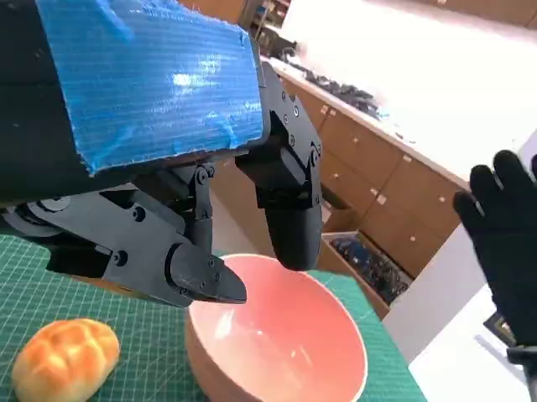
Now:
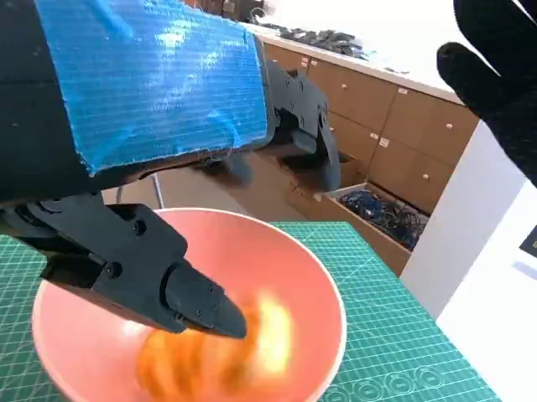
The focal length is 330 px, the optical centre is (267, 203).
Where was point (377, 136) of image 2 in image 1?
[377, 193]
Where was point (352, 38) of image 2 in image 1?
[371, 97]
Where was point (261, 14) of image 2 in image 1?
[292, 54]
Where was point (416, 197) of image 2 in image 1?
[400, 255]
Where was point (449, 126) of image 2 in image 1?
[441, 199]
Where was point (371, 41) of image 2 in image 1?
[387, 105]
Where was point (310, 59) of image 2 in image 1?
[329, 108]
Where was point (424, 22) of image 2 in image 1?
[436, 102]
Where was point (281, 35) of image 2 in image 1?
[306, 78]
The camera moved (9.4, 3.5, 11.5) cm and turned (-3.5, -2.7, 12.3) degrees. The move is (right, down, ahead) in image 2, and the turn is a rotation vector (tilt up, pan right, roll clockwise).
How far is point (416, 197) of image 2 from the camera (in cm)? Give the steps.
Match in image 1: (400, 255)
Lens distortion: small
Corrected for the turn = (400, 255) rotated by (3.5, 2.7, -12.3) degrees = (424, 204)
Parallax in x = 424 - 416 = 8 px, too small to triangulate
Depth ≈ 161.0 cm
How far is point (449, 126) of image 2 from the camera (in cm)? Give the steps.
Match in image 1: (441, 199)
Lens distortion: small
Corrected for the turn = (441, 199) rotated by (3.5, 2.7, -12.3) degrees = (455, 139)
Parallax in y = 139 - 126 = 13 px
Pixels from centre = 139 - 203 = -64 px
Depth = (focal length * move down - pixels from centre * move ahead) / parallax = (330 * 3.5 - (-64) * 11.5) / 13 = (1155 - (-736)) / 13 = 1891 / 13 = 145.5 cm
